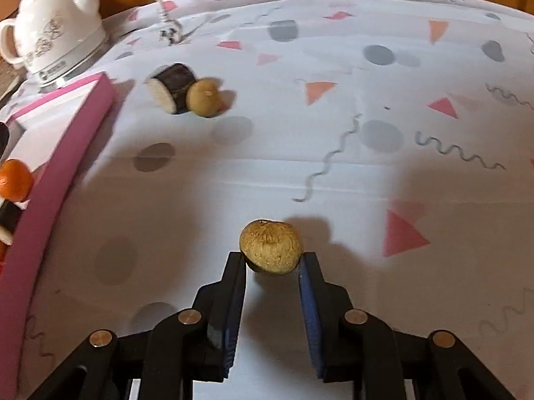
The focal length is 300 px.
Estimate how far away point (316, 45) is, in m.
0.269
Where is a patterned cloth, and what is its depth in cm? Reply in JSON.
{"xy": [422, 159], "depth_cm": 17.1}
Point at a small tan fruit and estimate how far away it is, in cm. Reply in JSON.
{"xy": [204, 97], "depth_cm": 20.7}
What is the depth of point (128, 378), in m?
0.062
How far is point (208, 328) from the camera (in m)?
0.075
